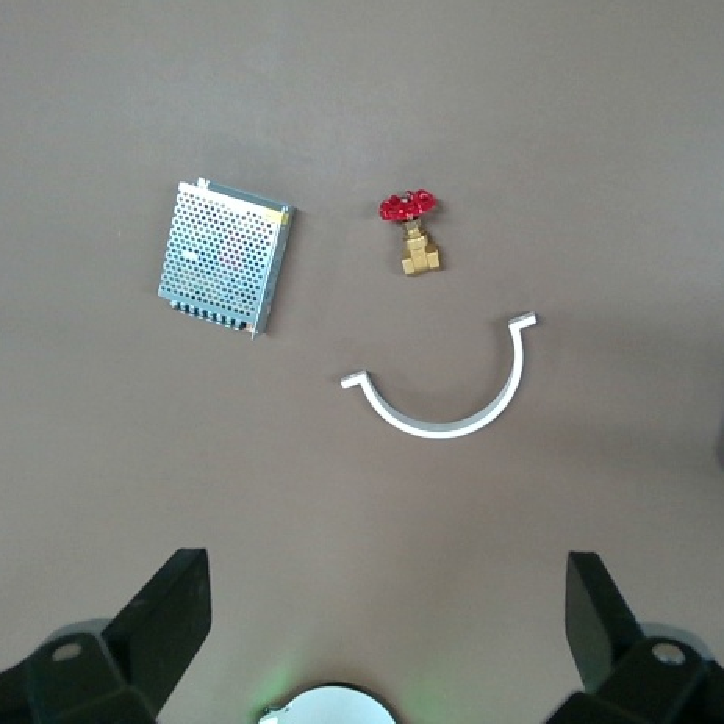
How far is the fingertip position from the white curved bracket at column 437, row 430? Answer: About 17.4in from the white curved bracket at column 437, row 430.
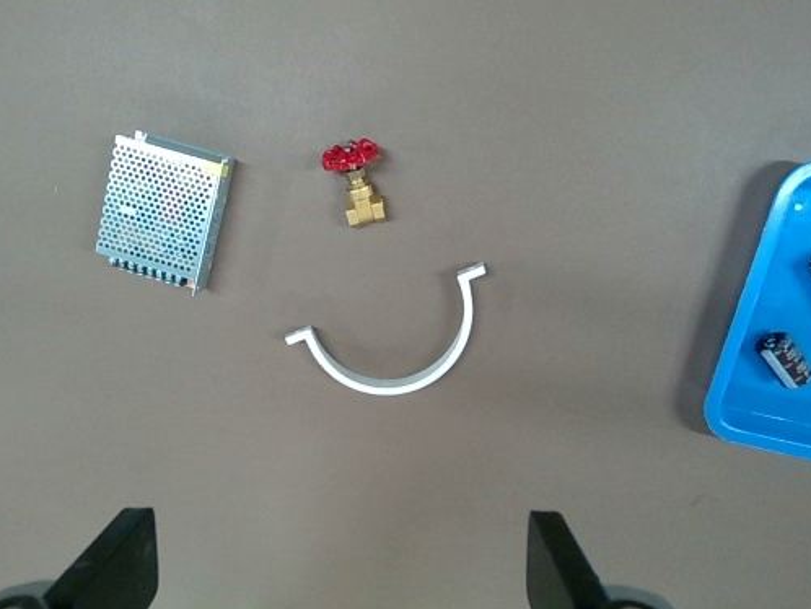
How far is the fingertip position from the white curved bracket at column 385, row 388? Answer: About 17.4in from the white curved bracket at column 385, row 388.
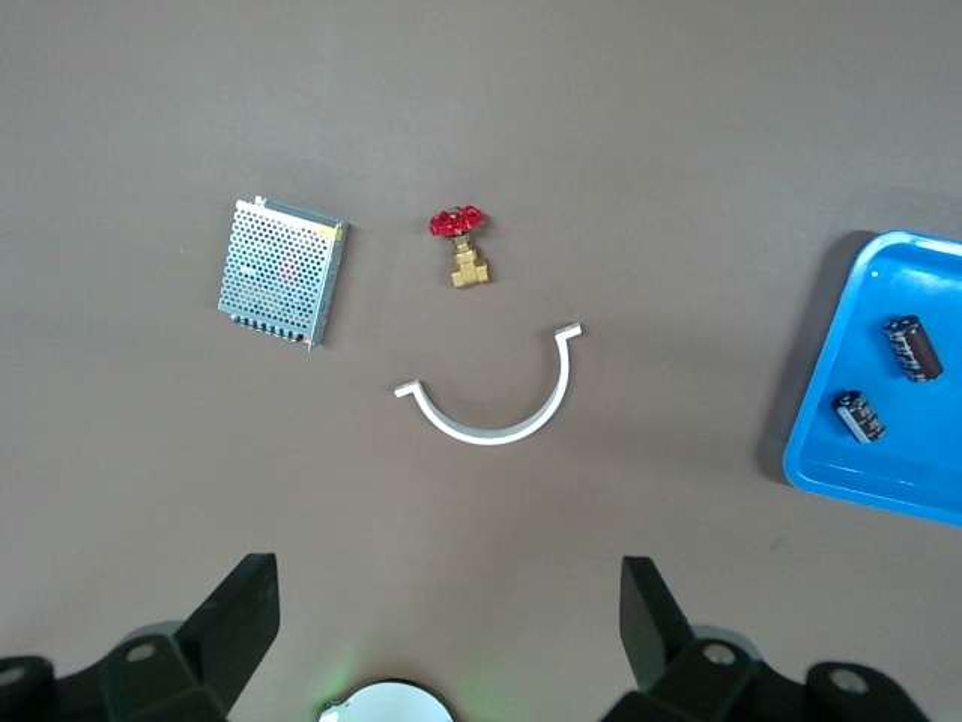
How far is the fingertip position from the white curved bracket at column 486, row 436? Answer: About 17.4in from the white curved bracket at column 486, row 436.
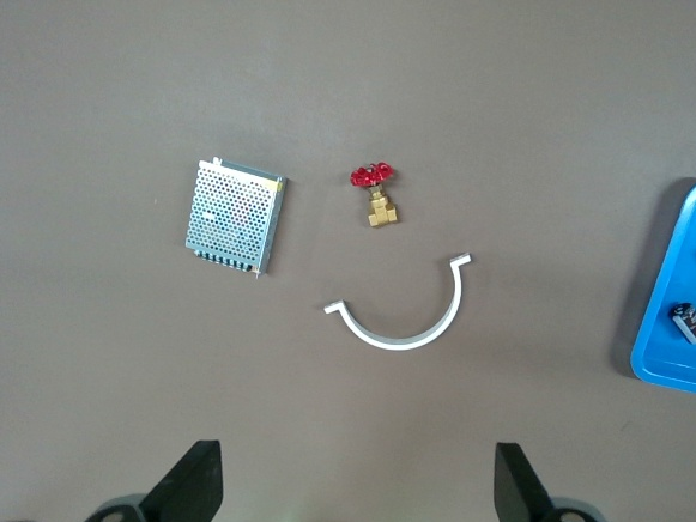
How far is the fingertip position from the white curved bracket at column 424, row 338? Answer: About 17.6in from the white curved bracket at column 424, row 338.
